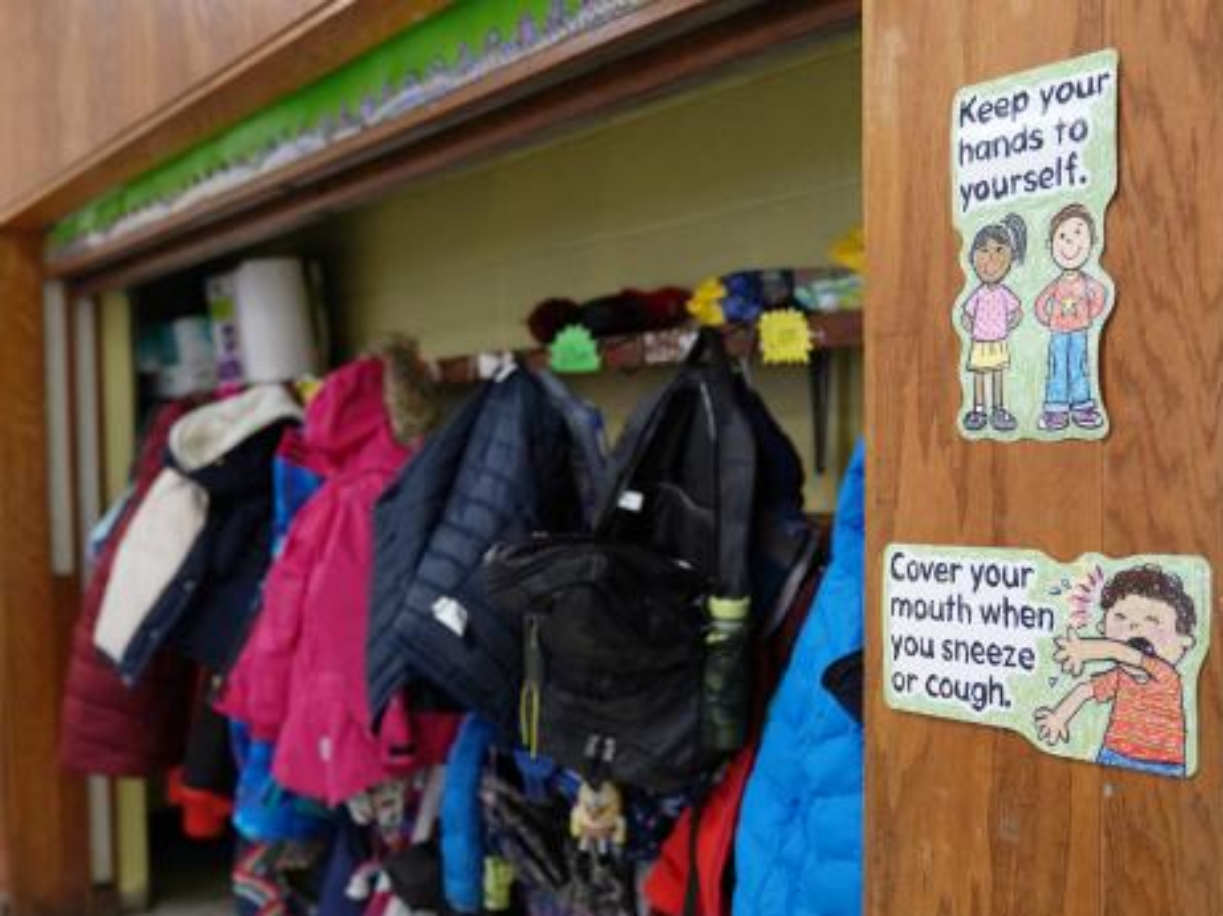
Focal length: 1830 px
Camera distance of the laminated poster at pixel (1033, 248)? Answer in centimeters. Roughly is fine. roughly 141 centimeters
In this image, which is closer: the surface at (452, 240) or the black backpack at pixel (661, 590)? the black backpack at pixel (661, 590)
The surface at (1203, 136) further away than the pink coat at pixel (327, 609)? no
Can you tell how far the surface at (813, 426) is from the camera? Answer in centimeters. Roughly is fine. roughly 228 centimeters
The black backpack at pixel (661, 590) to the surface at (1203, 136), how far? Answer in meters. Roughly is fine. roughly 0.80 meters
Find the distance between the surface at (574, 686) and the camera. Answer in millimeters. roughly 1925 millimeters
